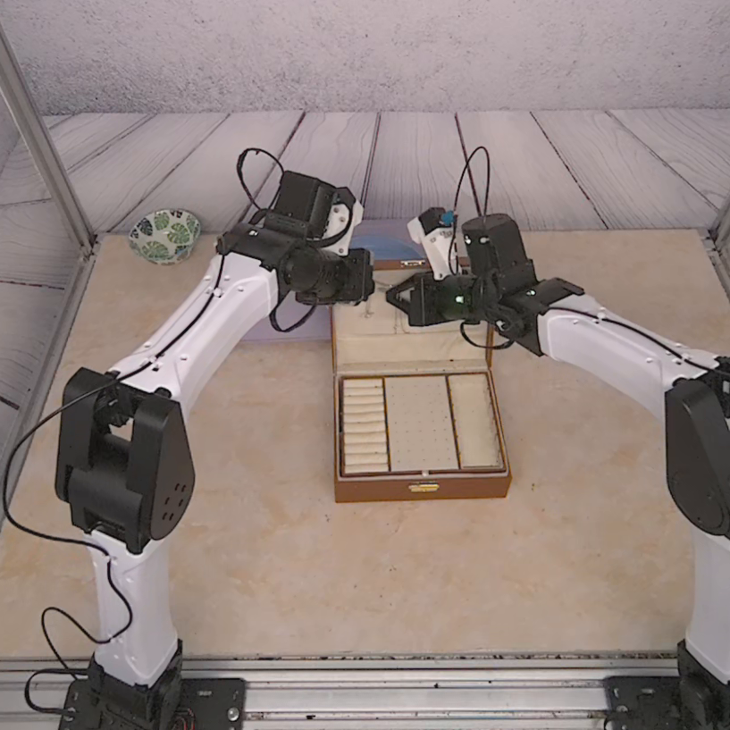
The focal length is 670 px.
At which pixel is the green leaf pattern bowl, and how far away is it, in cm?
(163, 235), 121.8 cm
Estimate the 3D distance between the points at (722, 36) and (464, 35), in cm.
37.5
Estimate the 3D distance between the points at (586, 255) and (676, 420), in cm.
70.8
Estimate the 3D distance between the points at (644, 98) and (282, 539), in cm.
85.0
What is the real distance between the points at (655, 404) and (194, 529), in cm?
60.9
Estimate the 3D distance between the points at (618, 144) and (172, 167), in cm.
75.9
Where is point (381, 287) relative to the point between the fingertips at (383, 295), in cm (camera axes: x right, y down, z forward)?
-0.4, -1.1, 0.0
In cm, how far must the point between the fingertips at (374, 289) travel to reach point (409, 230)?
9.5
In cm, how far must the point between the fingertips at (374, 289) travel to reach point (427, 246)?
9.9
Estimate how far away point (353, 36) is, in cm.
98.8
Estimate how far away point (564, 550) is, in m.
0.870
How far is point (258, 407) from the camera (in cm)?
101.3
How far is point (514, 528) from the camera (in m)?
0.887
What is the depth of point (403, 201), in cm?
121.5
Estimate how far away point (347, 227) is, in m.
0.775
